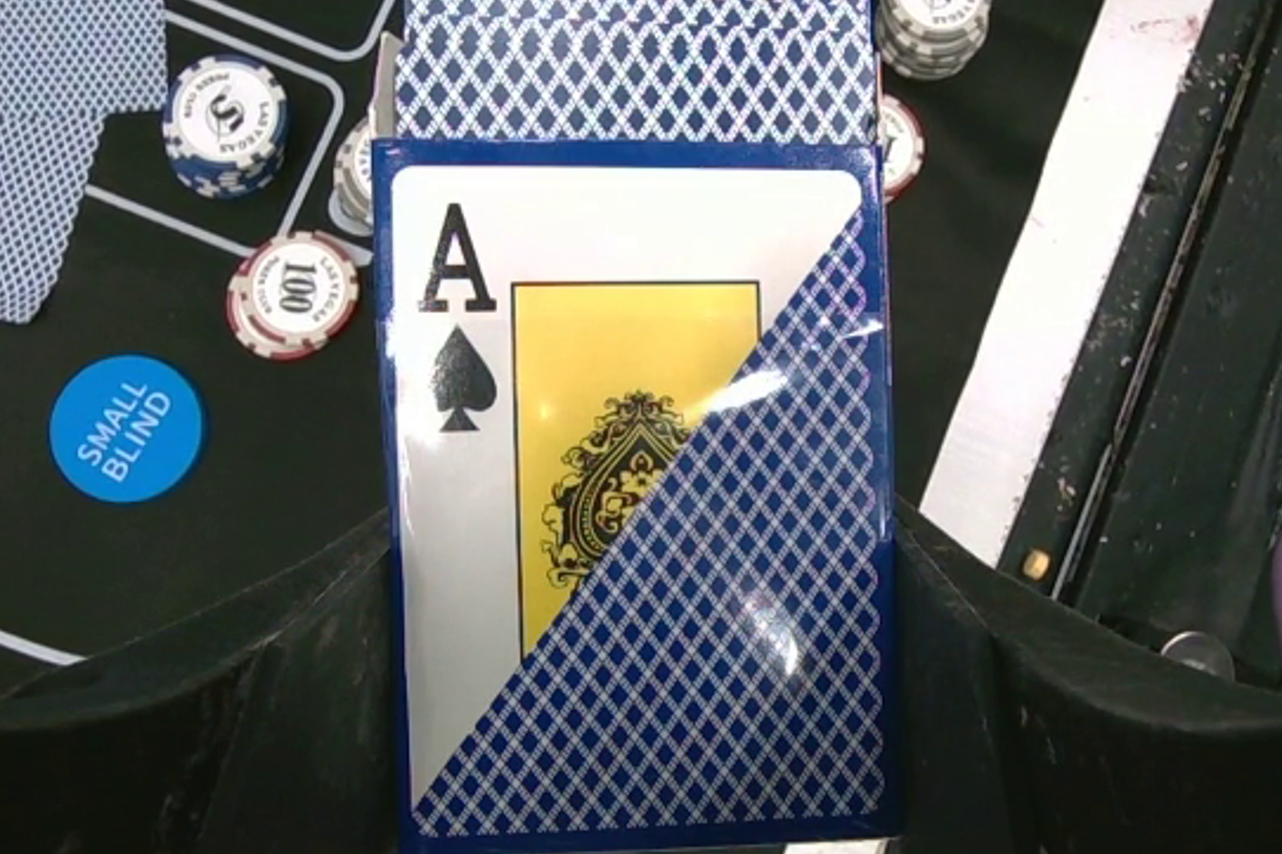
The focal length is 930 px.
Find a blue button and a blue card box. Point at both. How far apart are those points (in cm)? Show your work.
Blue button: at (128, 427), depth ≈ 31.4 cm
Blue card box: at (649, 533), depth ≈ 11.5 cm
Difference across the image ≈ 18.9 cm
Depth difference = 31.4 - 11.5 = 19.9 cm
Distance = sqrt(difference across the image^2 + depth difference^2) = sqrt(18.9^2 + 19.9^2) = 27.4 cm
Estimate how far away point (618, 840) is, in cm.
11.6
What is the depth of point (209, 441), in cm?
32.0
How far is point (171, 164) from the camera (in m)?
0.321
